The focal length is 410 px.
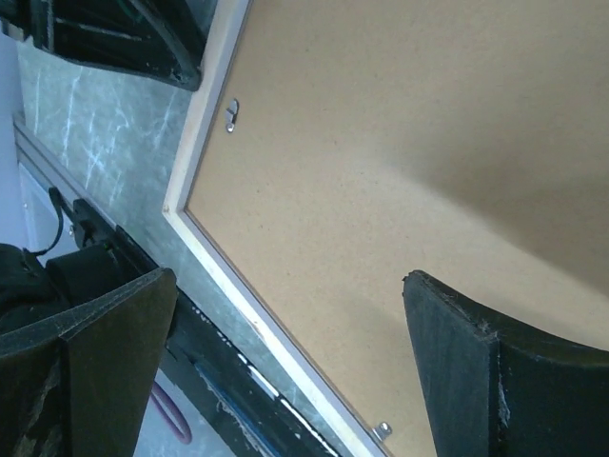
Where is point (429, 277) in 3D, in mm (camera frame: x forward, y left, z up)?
(130, -39, -15)

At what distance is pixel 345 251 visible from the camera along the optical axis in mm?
233

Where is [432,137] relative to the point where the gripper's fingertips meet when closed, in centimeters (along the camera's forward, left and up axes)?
(3.4, -6.2, 5.8)

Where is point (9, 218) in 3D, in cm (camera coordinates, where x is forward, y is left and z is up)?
(63.8, 45.9, 1.6)

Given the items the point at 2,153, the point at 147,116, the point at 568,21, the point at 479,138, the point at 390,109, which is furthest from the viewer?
the point at 2,153

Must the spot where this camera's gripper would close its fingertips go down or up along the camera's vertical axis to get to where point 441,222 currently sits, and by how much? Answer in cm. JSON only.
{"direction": "up", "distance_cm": 2.1}

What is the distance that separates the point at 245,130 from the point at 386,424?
0.199 m

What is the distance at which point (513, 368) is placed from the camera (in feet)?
0.235

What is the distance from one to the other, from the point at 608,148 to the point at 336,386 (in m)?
0.201

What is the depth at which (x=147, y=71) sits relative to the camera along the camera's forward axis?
248 millimetres

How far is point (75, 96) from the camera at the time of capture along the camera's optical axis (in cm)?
42.6

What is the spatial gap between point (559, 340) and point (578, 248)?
0.093 m

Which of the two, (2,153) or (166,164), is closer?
(166,164)

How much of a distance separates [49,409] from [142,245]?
358 millimetres

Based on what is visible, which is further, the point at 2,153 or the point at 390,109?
the point at 2,153

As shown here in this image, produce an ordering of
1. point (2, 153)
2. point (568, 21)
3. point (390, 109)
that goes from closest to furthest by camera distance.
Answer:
point (568, 21)
point (390, 109)
point (2, 153)

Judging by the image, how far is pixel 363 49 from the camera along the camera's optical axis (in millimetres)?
193

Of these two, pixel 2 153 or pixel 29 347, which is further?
pixel 2 153

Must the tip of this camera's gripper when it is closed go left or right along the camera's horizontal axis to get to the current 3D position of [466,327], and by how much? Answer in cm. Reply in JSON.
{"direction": "right", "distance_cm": 4.2}

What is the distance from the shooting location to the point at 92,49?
23.2cm

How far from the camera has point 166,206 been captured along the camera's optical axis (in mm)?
323

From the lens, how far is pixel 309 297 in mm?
262

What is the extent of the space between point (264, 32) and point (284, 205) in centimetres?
9.7

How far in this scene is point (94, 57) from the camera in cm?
23.3

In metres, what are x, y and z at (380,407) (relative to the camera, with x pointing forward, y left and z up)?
(0.251, -0.046, -0.109)

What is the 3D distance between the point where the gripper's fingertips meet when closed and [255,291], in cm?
15.0

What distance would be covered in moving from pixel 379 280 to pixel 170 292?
11.7cm
